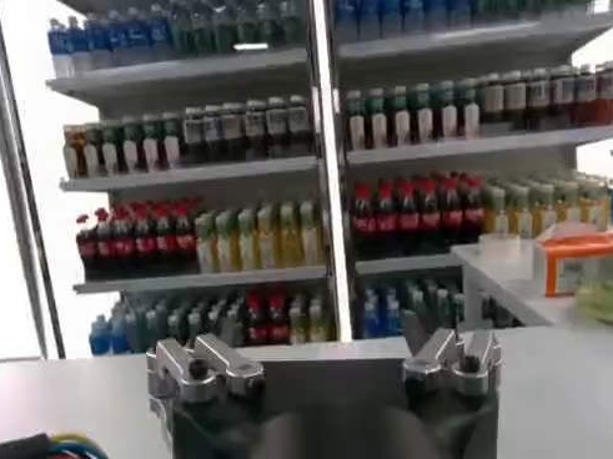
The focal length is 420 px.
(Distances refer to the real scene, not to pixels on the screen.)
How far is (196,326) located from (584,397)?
121.0 cm

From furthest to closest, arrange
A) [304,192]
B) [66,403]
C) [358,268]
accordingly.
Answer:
[304,192]
[358,268]
[66,403]

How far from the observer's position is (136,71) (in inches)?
52.79

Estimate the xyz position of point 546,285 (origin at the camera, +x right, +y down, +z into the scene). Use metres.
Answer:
(0.433, 0.100, 0.736)

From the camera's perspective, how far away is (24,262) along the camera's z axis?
2.129 m

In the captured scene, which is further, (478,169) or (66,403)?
(478,169)

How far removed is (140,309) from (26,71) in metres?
1.439

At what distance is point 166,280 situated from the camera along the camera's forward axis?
1.392 m

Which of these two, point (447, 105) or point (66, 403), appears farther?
point (447, 105)

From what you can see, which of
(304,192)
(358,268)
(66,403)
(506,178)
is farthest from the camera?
(304,192)

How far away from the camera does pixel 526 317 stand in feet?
2.335

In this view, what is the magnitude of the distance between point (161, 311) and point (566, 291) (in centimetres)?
125.9

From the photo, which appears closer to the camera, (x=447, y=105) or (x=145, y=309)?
(x=447, y=105)

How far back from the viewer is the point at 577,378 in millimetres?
473

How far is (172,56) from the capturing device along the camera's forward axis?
55.50 inches

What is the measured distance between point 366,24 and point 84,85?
0.960 meters

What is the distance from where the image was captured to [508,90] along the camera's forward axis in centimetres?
129.2

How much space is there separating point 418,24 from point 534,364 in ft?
3.840

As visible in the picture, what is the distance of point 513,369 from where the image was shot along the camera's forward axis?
1.650ft

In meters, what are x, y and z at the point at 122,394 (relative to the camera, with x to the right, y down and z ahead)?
(-0.240, 0.216, 0.535)

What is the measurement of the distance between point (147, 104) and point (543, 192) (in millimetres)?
1490

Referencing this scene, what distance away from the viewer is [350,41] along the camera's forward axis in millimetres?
1349

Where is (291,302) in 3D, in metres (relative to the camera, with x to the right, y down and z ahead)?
(-0.053, 0.262, 1.484)
